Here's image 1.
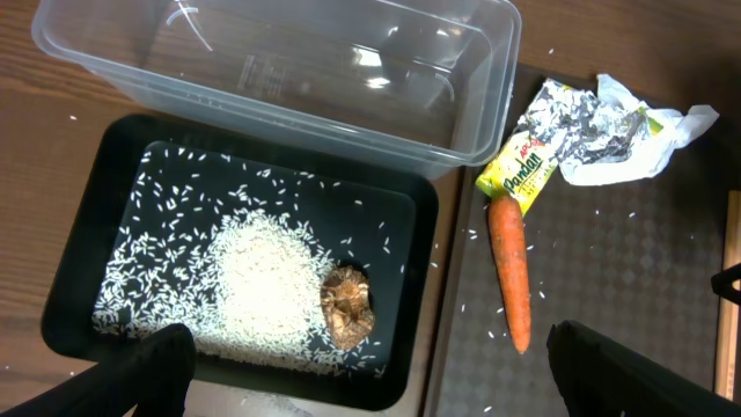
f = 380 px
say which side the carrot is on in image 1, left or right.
Right

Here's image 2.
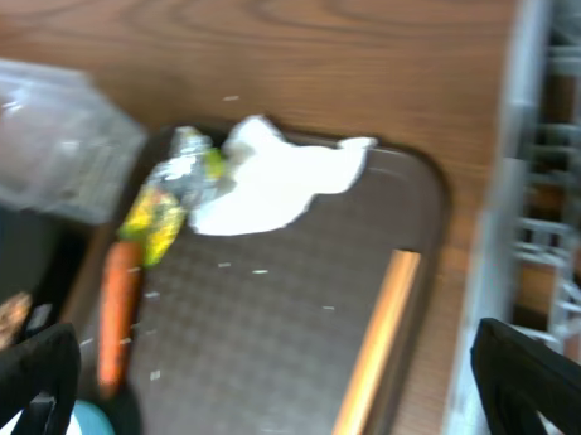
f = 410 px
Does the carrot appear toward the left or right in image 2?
Left

